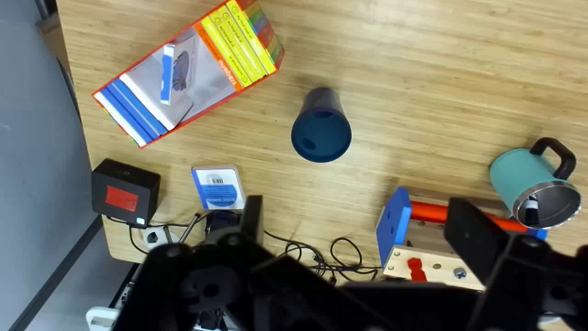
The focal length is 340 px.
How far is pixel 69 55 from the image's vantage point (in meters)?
0.580

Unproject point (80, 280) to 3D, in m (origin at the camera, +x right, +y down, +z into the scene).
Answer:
(-0.808, 0.426, 1.272)

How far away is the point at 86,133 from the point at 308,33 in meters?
0.476

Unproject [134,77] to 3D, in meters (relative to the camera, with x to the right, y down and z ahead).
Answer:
(-0.232, -0.130, 0.490)

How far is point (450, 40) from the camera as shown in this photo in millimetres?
511

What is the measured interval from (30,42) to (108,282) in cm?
94.8

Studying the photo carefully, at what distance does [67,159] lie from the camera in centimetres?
114.1

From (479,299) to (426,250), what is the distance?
22.04 inches

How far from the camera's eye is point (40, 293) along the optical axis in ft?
3.590

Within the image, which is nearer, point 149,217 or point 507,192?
point 507,192

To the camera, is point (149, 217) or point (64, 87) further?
point (64, 87)

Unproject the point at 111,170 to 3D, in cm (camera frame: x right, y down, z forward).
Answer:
(-36.6, 0.7, 67.5)

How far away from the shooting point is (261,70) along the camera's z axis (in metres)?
0.453

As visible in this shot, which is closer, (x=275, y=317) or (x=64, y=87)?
(x=275, y=317)

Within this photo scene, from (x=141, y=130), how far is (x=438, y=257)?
541 mm

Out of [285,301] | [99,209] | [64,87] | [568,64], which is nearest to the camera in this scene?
[285,301]

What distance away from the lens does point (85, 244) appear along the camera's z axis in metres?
1.269

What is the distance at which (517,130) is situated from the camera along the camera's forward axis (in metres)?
0.577

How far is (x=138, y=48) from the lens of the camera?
56.0cm

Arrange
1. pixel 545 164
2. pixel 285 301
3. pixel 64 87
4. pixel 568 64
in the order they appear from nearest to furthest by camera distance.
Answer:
pixel 285 301 < pixel 568 64 < pixel 545 164 < pixel 64 87

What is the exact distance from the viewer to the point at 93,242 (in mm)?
1345

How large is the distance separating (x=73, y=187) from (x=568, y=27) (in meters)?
1.388

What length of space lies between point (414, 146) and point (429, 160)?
0.042 meters
